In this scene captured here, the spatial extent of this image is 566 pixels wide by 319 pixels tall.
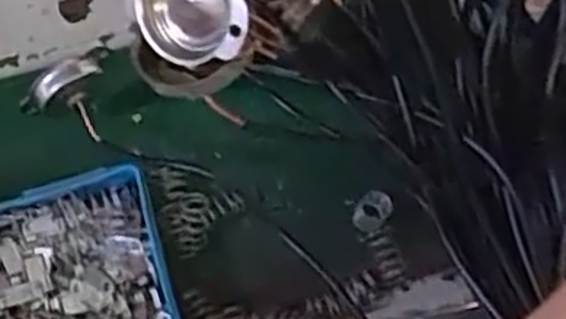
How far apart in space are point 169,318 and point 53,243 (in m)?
0.048

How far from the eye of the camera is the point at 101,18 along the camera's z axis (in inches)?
12.60

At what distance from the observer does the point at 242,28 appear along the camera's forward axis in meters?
0.210

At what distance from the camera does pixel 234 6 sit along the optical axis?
20.9 cm

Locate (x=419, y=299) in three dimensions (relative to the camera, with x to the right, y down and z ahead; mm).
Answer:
(47, 49, 305)

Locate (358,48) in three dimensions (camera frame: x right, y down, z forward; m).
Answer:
(0.026, -0.038, 0.309)

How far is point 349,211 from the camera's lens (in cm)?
31.2

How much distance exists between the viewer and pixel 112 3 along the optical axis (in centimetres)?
32.2

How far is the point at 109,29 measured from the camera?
31.9 centimetres

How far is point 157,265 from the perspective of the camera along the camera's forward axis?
0.900 feet

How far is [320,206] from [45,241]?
0.100m

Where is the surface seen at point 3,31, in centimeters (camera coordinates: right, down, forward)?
(-10.3, -4.8, 31.4)

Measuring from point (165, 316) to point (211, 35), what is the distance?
0.099 m

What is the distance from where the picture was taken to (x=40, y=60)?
31.2 centimetres

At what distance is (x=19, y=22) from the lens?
315 millimetres

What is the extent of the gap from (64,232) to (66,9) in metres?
0.087
